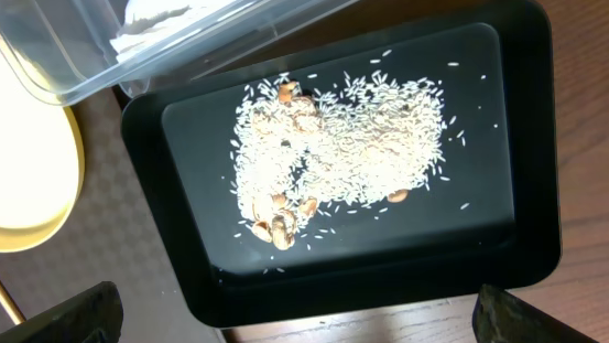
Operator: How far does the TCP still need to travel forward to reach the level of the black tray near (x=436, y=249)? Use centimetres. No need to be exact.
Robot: 17 cm
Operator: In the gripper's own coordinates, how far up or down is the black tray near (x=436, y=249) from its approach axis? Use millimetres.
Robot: down: 95 mm
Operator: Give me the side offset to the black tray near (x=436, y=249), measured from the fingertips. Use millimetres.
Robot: right: 114 mm
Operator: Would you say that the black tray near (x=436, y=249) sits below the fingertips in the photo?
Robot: no
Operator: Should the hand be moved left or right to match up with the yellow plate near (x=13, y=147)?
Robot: left
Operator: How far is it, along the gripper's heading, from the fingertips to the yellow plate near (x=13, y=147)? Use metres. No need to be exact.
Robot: 0.21 m
